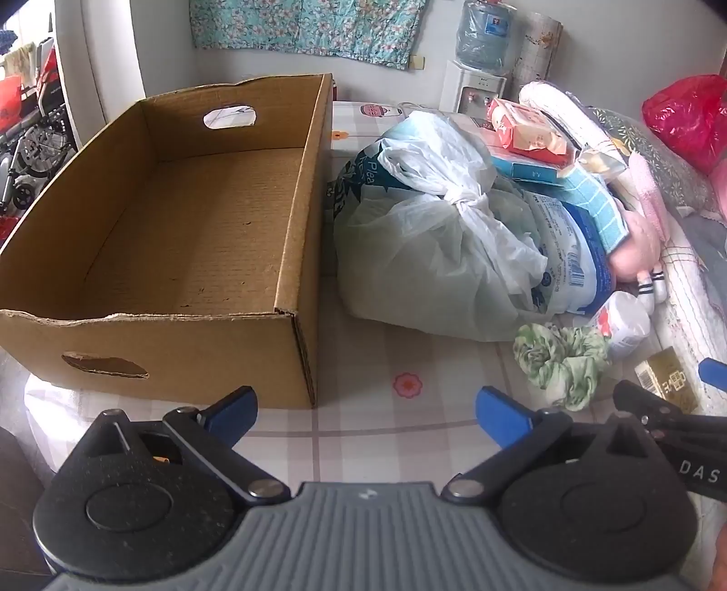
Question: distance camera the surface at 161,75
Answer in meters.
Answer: Maybe 1.092 m.

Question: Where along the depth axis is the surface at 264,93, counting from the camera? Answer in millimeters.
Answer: Somewhere near 366 mm.

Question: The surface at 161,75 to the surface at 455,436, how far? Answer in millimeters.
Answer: Somewhere around 1801 mm.

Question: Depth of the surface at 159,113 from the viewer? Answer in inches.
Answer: That's 14.0 in.

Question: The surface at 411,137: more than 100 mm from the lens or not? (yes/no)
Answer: yes

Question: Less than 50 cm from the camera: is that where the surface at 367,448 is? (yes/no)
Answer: yes

